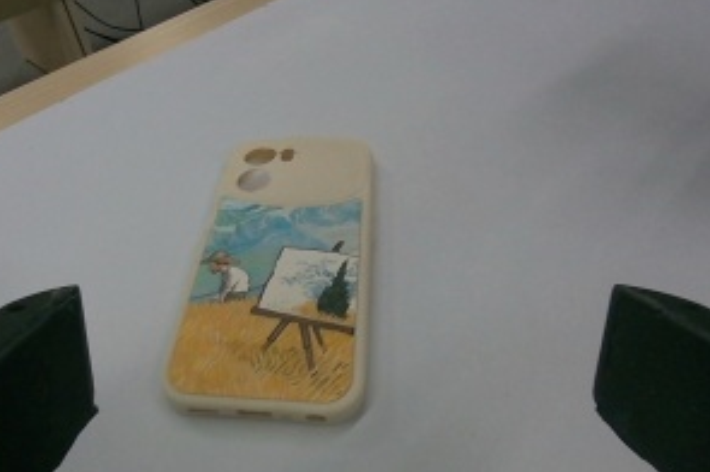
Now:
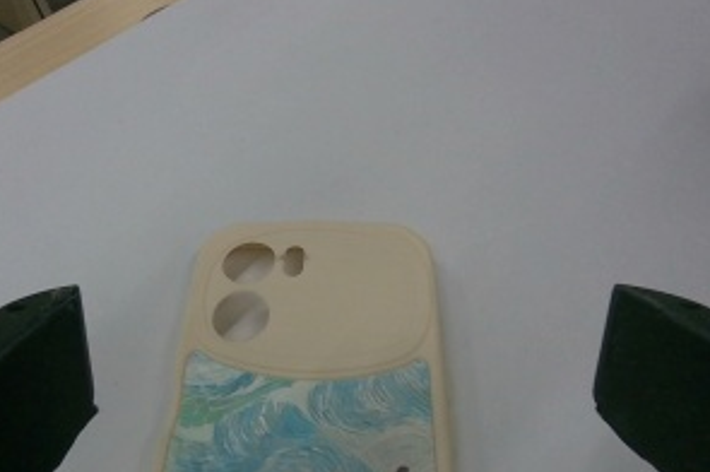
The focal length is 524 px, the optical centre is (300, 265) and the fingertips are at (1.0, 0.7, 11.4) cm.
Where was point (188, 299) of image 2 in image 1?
[223, 175]
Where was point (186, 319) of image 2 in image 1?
[221, 182]
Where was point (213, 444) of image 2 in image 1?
[235, 232]
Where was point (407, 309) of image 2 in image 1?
[353, 177]
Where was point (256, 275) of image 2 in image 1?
[264, 163]
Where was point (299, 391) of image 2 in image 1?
[286, 211]
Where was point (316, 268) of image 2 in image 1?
[301, 157]
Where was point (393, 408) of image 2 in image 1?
[338, 217]
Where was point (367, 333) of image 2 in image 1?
[328, 186]
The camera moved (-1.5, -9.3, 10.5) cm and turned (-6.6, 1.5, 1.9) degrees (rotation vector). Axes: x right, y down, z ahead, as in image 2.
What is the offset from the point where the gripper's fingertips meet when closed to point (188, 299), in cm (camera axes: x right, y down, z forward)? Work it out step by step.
In image 1: (223, 175)
Lens distortion: small
With the camera's turn undone = (223, 175) rotated by (6.6, -1.5, -1.9) degrees = (203, 114)
Shift in y = 114 − 299 = -185 px
Pixels from centre = 114 − 265 = -151 px
Depth = (focal length × move down − pixels from centre × move ahead) ÷ shift = (524 × (-9.3) − (-151) × 10.5) ÷ (-185) = (-4873.2 − (-1585.5)) ÷ (-185) = -3287.7 ÷ (-185) = 17.8 cm
Right of the camera = (x − centre x) × depth ÷ focal length = (188 − 300) × 17.8 ÷ 524 = -3.8 cm
Down from the camera = (y − centre y) × depth ÷ focal length = (299 − 265) × 17.8 ÷ 524 = 1.2 cm
From the fingertips = (right, down, depth) − fingertips = (-3.8, 1.2, 17.8) − (1.0, 0.7, 11.4) = (-4.8, 0.5, 6.4) cm
Between the fingers? no
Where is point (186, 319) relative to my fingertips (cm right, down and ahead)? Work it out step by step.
In image 1: (221, 182)
Lens distortion: small
With the camera's turn undone = (221, 182) rotated by (6.6, -1.5, -1.9) degrees = (201, 121)
Shift in y = 121 − 319 = -198 px
Pixels from centre = 121 − 265 = -144 px
Depth = (focal length × move down − pixels from centre × move ahead) ÷ shift = (524 × (-9.3) − (-144) × 10.5) ÷ (-198) = (-4873.2 − (-1512)) ÷ (-198) = -3361.2 ÷ (-198) = 17.0 cm
Right of the camera = (x − centre x) × depth ÷ focal length = (186 − 300) × 17.0 ÷ 524 = -3.7 cm
Down from the camera = (y − centre y) × depth ÷ focal length = (319 − 265) × 17.0 ÷ 524 = 1.8 cm
From the fingertips = (right, down, depth) − fingertips = (-3.7, 1.8, 17.0) − (1.0, 0.7, 11.4) = (-4.7, 1.1, 5.6) cm
Between the fingers? no
